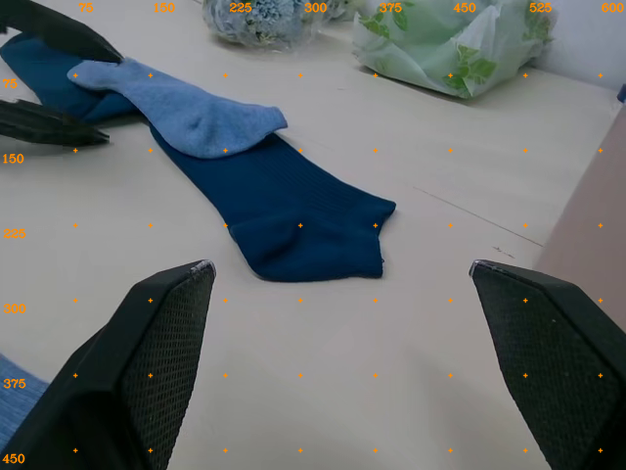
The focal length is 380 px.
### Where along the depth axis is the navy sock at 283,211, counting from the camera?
0.223 m

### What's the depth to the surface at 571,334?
0.065 m

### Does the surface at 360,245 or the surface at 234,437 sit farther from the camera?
the surface at 360,245

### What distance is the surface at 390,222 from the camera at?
0.232 m

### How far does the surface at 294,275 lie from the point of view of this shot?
0.189 m

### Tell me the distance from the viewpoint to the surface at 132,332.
0.063 m

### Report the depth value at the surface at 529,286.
0.077 m

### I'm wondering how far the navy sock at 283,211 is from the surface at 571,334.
0.173 m

